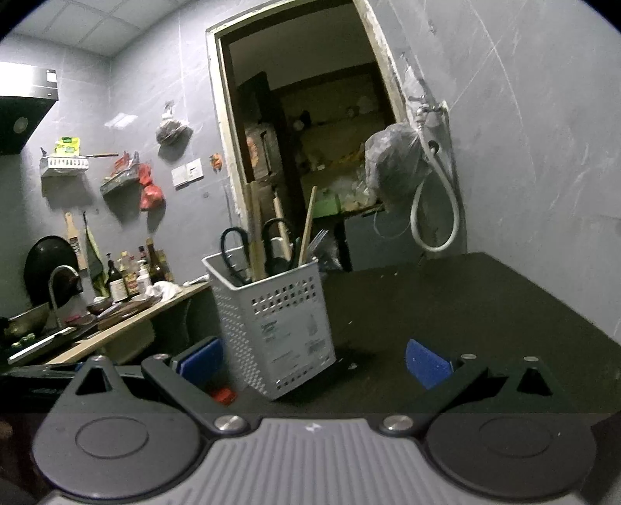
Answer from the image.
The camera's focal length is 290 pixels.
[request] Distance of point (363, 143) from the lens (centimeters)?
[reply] Roughly 217 cm.
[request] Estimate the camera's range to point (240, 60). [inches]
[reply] Looks like 68 in.
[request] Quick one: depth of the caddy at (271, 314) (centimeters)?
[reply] About 32 cm.
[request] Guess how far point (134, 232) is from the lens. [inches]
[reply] Close to 53 in.
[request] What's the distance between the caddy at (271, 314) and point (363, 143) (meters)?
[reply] The distance is about 2.19 m.
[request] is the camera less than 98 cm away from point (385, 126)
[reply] No.
